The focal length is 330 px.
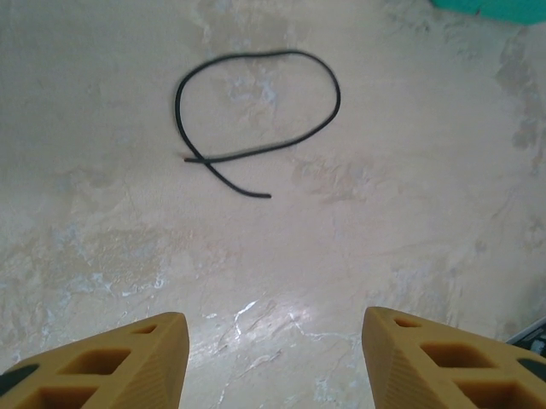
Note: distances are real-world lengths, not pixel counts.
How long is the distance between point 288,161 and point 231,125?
55 millimetres

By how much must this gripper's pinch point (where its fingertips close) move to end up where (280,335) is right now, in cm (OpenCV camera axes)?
(0.8, 7.1, 16.8)

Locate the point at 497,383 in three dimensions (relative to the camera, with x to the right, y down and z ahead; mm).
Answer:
(40, 32, 58)

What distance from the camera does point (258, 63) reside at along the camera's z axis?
10.27 inches

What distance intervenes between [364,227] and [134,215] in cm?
19.7

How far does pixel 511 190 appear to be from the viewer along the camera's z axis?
0.419 meters

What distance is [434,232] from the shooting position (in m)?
0.349

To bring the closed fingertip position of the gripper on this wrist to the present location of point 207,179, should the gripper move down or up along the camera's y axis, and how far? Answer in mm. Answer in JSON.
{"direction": "up", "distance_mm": 51}

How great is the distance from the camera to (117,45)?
0.214m

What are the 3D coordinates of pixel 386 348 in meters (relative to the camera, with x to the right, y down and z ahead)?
(0.027, 0.034, 0.076)

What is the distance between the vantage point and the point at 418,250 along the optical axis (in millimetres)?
336

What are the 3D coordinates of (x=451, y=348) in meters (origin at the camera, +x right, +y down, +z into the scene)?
(0.039, 0.032, 0.071)

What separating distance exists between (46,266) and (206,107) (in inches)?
5.66

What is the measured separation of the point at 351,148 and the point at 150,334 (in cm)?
25.8

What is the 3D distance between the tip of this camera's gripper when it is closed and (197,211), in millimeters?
153

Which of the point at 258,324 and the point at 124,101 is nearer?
the point at 124,101

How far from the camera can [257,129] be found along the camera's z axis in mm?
258

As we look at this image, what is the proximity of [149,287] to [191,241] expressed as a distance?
4.0cm

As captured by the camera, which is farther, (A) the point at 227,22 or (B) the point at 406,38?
(B) the point at 406,38

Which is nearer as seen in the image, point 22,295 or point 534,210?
point 22,295

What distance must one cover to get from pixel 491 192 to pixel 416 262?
15.4 cm

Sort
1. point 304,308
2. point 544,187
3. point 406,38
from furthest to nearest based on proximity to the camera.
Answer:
point 544,187, point 406,38, point 304,308

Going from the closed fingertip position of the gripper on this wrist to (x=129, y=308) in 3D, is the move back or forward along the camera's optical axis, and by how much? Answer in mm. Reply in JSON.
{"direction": "forward", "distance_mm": 119}

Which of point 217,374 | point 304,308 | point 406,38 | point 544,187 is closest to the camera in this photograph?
point 217,374

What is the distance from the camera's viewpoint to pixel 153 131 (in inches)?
8.77

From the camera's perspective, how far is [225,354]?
9.48 inches

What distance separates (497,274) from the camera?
0.399 metres
